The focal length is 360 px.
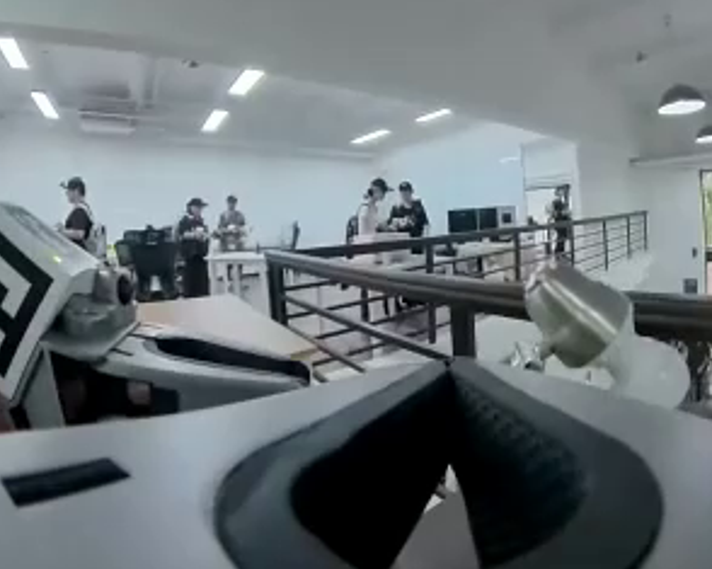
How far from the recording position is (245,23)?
205.9cm

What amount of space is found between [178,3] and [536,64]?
3.826 metres

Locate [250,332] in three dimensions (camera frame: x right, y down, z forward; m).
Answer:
(-0.467, 0.221, 1.701)

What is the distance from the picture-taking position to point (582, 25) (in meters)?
3.112

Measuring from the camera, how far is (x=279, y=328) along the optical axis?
68.48 inches

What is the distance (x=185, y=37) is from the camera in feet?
6.281

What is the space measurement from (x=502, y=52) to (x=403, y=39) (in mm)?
1376

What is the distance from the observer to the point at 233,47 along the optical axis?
2.085 meters

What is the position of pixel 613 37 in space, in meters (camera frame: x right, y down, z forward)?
(3.265, -3.091, 3.181)

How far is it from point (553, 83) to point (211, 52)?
395.3 centimetres

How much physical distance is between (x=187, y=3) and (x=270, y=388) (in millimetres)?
2617

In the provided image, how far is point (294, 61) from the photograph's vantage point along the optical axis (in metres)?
2.317

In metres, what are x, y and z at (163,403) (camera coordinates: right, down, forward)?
(-0.095, 0.061, 0.183)

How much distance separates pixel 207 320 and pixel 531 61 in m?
4.179

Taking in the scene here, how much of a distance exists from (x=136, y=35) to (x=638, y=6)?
4867mm

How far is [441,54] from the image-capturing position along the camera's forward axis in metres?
2.829

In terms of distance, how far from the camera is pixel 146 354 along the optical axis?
187 mm

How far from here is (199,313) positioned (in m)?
2.043
